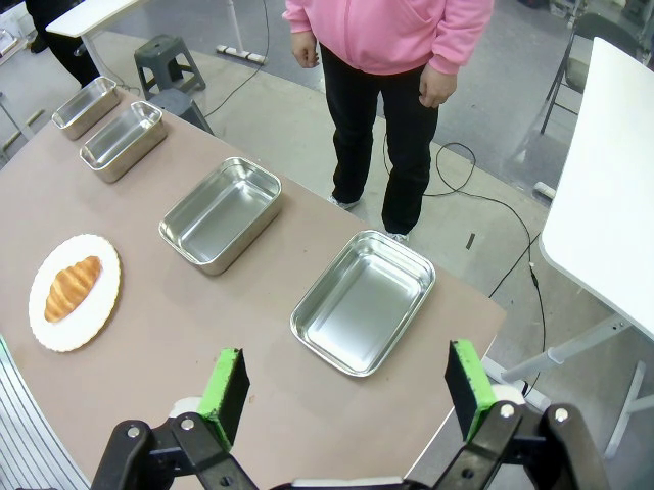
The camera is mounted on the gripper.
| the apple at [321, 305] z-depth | no apple visible |
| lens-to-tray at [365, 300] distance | 20.6 in |
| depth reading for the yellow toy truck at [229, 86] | not in frame |
